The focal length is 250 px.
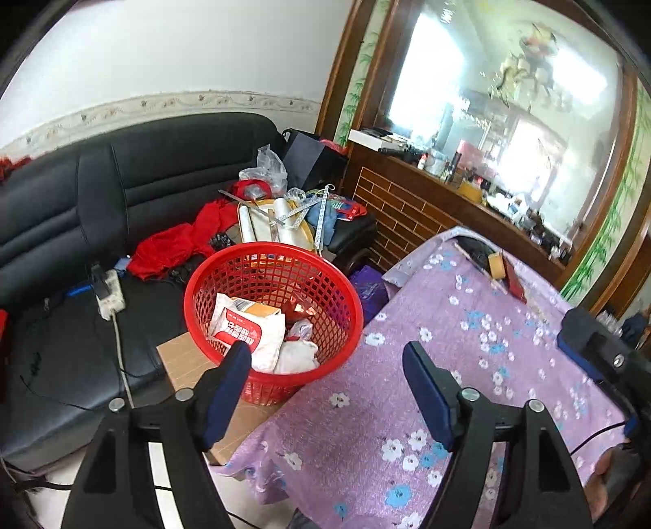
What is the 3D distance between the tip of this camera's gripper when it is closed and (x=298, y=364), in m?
0.138

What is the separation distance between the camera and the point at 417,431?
21.9 centimetres

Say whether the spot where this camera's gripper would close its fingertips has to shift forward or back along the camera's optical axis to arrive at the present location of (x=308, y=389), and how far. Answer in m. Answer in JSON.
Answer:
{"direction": "forward", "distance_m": 0.110}

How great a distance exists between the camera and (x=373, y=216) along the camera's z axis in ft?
3.750

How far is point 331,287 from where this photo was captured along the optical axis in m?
0.341

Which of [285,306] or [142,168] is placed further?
[142,168]

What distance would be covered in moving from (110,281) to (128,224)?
0.239 metres

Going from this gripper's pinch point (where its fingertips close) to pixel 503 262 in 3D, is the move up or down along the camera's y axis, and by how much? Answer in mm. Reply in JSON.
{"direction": "up", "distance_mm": 83}

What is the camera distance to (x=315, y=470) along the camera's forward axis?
177 mm

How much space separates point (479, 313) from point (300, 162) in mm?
989

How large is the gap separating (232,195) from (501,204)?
1.137 m

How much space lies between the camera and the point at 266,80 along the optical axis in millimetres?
1033

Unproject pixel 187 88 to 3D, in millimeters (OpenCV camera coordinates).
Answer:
(-636, -888, 765)

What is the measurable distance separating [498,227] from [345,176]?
2.688ft

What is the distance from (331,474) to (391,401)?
0.342 feet

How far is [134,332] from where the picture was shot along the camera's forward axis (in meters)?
0.535

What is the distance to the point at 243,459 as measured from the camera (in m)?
0.252

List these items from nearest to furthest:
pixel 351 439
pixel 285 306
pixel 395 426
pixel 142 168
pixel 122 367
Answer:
1. pixel 351 439
2. pixel 395 426
3. pixel 285 306
4. pixel 122 367
5. pixel 142 168

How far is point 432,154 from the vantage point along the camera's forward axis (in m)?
0.927

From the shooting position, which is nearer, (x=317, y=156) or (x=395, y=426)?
(x=395, y=426)

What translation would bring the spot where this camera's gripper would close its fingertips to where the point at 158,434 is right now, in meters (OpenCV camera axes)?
(-0.053, 0.015, -0.075)

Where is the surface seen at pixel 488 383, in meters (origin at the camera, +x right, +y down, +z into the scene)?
(0.244, 0.154, 0.289)

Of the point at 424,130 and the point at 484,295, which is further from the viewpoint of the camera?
the point at 424,130

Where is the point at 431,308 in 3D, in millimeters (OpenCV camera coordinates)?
(173, 47, 379)

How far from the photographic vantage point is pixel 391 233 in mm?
1166

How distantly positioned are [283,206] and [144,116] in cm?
80.2

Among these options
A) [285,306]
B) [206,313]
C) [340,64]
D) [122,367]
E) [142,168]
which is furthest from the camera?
[340,64]
